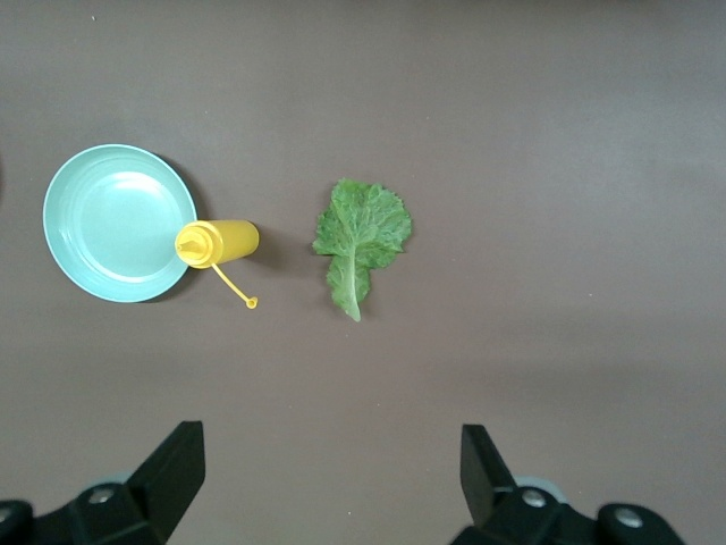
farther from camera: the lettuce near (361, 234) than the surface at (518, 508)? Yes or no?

Yes.

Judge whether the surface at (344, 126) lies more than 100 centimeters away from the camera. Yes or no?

No.

